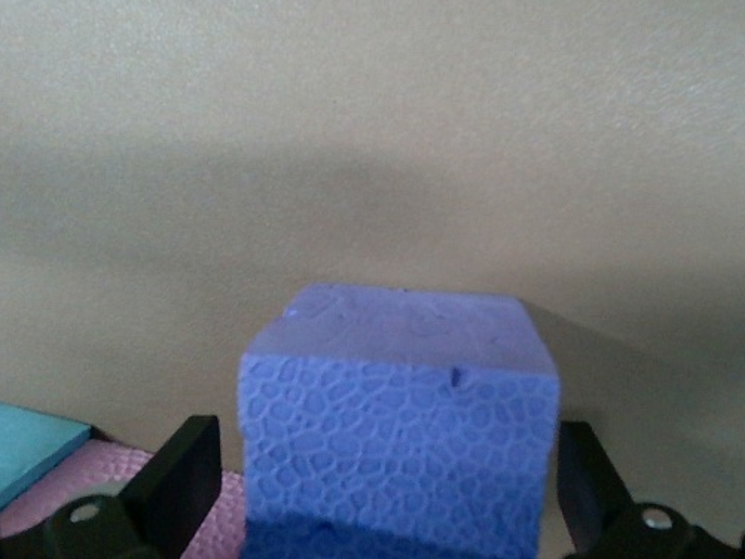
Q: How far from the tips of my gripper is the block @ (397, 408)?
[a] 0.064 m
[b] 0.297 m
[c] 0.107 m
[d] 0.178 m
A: a
